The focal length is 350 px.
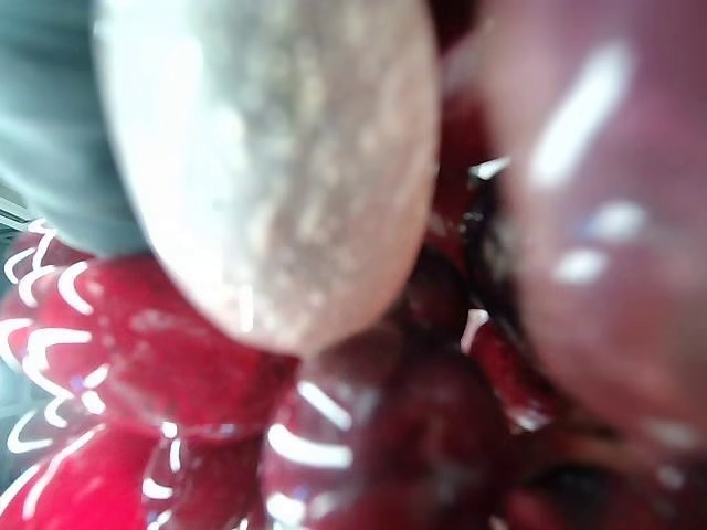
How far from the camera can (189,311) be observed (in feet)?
0.22

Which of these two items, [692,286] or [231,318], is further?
[231,318]

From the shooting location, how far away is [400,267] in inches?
2.65

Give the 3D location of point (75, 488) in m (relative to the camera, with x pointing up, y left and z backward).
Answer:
(-0.045, 0.057, -0.076)

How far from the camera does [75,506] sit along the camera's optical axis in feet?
0.24

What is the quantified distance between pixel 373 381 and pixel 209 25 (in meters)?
0.06

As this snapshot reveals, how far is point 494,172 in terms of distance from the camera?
0.06 metres

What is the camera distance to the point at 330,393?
6.0 cm

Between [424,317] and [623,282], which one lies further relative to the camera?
[424,317]

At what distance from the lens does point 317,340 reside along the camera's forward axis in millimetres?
66

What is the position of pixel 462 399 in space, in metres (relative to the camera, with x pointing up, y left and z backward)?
(-0.021, -0.022, -0.061)

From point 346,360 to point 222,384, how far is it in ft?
0.08

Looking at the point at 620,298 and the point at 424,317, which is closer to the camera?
the point at 620,298

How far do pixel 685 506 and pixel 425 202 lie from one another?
65mm

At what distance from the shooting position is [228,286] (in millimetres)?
60

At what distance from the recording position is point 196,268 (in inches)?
2.38

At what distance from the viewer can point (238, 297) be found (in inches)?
2.41

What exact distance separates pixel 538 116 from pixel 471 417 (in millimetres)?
49

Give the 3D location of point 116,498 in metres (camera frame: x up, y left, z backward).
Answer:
(-0.047, 0.048, -0.076)

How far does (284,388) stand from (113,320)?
3.5cm

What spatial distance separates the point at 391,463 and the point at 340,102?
0.184ft
